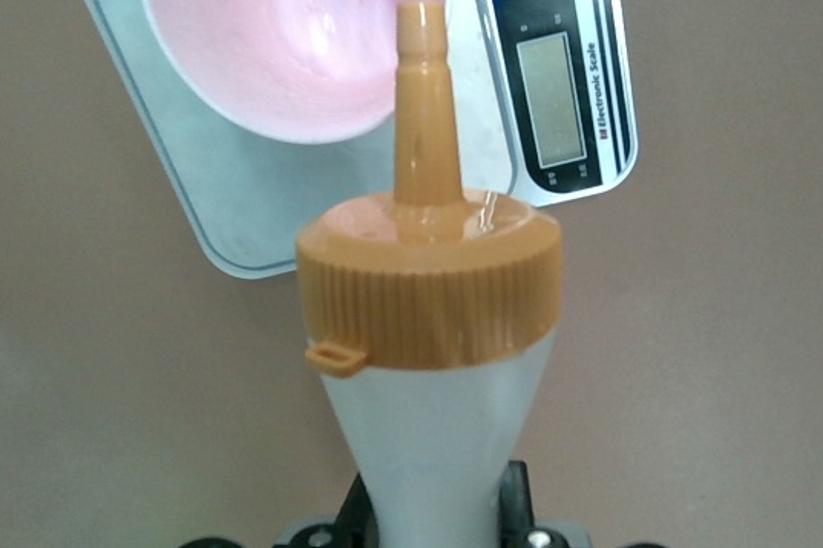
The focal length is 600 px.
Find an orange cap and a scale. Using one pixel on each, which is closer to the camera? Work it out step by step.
Orange cap: pixel (426, 276), depth ≈ 9.2 cm
Scale: pixel (538, 61), depth ≈ 24.9 cm
Compare the depths: 9.2 < 24.9
Closer: orange cap
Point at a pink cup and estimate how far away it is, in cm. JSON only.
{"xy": [270, 5], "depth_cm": 19.9}
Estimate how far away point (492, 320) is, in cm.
9.7
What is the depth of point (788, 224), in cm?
30.7
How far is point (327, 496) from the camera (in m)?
0.373
